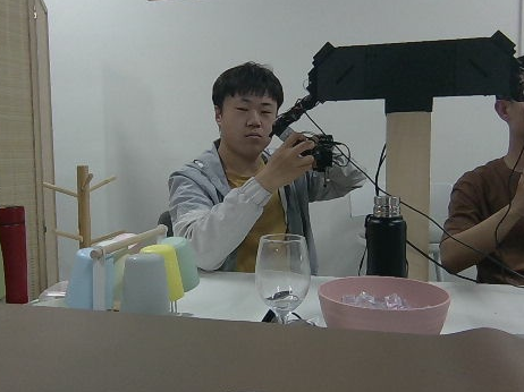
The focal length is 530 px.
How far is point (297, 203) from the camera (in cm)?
145.4
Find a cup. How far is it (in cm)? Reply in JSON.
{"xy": [144, 294], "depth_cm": 76.0}
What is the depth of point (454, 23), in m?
2.35
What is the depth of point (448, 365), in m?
0.51
